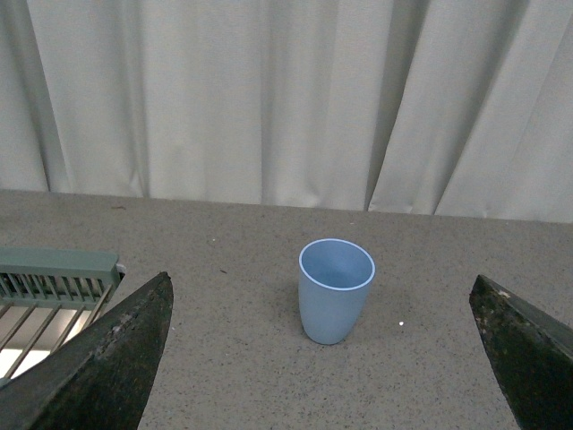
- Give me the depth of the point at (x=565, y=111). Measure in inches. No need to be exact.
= 22
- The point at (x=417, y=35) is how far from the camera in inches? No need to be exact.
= 20
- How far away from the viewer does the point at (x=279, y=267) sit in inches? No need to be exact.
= 20
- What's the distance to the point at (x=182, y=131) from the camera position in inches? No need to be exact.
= 23
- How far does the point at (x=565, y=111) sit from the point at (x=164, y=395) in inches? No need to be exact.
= 27
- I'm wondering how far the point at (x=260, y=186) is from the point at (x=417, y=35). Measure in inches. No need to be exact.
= 13
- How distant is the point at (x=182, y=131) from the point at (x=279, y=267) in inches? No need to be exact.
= 11
